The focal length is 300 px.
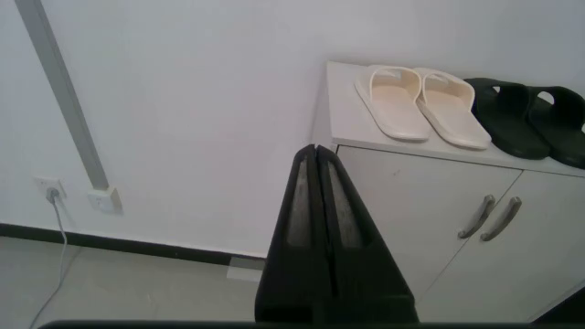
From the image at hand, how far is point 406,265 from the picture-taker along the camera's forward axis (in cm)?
45.7

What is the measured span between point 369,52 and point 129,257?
2.731 ft

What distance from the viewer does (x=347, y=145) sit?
1.049 ft

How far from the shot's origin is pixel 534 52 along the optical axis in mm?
502

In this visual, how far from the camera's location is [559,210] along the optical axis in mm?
370

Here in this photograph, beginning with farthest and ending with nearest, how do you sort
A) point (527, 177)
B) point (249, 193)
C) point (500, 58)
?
1. point (249, 193)
2. point (500, 58)
3. point (527, 177)

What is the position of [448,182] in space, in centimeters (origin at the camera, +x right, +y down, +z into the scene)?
(18.6, 1.6, 34.8)

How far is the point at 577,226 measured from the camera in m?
0.386

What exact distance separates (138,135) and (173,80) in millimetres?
159

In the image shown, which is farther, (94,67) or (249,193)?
(249,193)

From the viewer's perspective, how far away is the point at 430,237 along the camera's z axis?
1.348 ft

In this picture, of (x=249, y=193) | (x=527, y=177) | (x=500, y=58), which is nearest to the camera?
(x=527, y=177)

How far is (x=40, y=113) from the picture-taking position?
0.606 meters

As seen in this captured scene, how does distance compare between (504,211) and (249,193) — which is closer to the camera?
(504,211)

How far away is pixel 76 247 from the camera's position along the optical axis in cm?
86.0

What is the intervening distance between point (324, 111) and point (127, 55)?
14.77 inches

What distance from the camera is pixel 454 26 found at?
1.576 feet

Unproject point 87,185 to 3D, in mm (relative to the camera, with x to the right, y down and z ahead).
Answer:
(-493, 43, 723)

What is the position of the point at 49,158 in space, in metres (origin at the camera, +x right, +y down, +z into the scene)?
(-0.550, -0.023, 0.679)

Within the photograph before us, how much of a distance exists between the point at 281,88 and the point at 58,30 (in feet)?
1.296

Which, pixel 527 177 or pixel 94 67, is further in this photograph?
pixel 94 67

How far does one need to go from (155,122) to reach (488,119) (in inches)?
22.55

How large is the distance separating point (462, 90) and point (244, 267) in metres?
0.723
